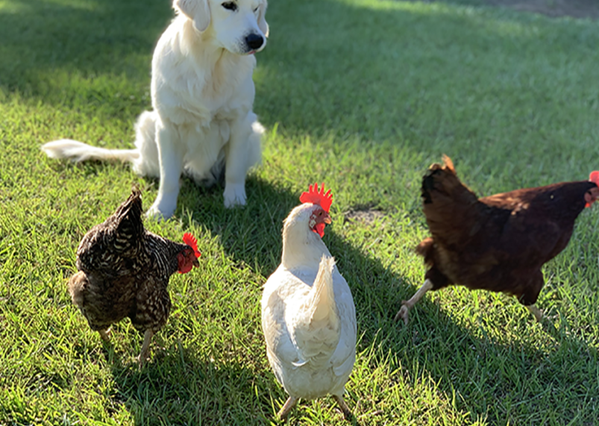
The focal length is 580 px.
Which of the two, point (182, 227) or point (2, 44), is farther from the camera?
point (2, 44)

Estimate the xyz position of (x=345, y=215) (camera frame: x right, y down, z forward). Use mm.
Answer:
(285, 19, 3707)

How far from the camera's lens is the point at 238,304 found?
111 inches

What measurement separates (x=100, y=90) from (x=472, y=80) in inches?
148

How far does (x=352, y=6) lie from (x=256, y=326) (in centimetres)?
708

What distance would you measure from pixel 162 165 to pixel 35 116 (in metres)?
1.69

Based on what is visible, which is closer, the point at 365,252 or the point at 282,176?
the point at 365,252

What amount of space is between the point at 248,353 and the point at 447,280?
950 millimetres

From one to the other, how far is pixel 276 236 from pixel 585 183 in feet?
5.23

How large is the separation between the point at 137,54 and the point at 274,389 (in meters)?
4.80

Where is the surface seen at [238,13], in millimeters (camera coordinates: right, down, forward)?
(-330, -1072, 3122)

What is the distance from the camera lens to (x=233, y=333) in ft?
8.63

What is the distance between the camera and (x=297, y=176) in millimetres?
4060

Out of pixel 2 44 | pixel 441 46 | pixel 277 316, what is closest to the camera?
pixel 277 316

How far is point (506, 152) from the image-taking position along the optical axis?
4.69 m

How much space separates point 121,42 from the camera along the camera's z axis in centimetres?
651

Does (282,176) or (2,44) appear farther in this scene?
(2,44)

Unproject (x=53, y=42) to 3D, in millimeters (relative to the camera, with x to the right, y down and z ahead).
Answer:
(-2736, -1899, 6353)

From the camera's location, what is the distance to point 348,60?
257 inches

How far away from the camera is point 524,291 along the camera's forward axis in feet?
8.79

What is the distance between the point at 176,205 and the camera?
3639 mm

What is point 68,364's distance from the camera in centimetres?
238

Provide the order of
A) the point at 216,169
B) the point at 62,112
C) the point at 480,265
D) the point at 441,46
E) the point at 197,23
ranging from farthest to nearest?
1. the point at 441,46
2. the point at 62,112
3. the point at 216,169
4. the point at 197,23
5. the point at 480,265
